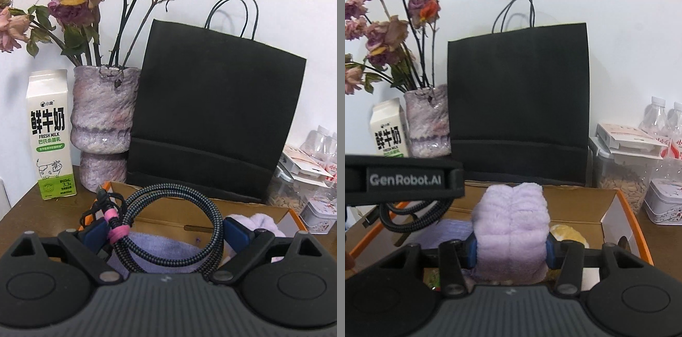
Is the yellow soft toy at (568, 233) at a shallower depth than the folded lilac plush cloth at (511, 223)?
no
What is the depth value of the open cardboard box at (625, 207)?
around 22.8 cm
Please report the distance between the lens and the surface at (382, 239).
around 20.3 cm
